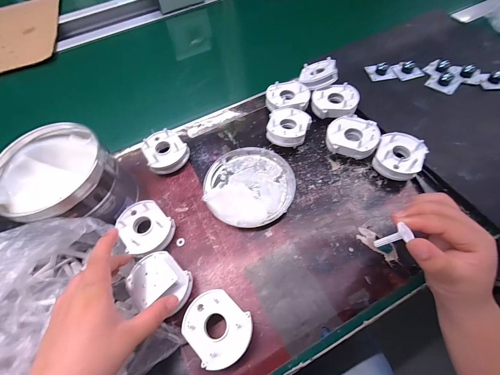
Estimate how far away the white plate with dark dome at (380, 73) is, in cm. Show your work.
Edge pixels: (367, 74), (393, 69)
Real size ≈ 4.8 cm
Size in the image = √((393 - 367)² + (74 - 69)²) = 26 px
Focal length ≈ 250 px
Distance = focal length × real size / size in the image = 250 × 4.8 / 26 = 46.2 cm
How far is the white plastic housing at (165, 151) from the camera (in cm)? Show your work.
Edge pixels: (147, 164), (187, 145)
Real size ≈ 7.0 cm
Size in the image = √((187 - 147)² + (164 - 145)²) = 44 px
Distance = focal length × real size / size in the image = 250 × 7.0 / 44 = 39.8 cm
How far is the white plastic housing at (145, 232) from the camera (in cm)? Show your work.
Edge pixels: (121, 240), (173, 220)
Real size ≈ 7.4 cm
Size in the image = √((173 - 121)² + (240 - 220)²) = 56 px
Distance = focal length × real size / size in the image = 250 × 7.4 / 56 = 33.0 cm
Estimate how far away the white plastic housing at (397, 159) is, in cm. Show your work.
Edge pixels: (377, 147), (423, 165)
Real size ≈ 6.9 cm
Size in the image = √((423 - 377)² + (165 - 147)²) = 49 px
Distance = focal length × real size / size in the image = 250 × 6.9 / 49 = 35.2 cm
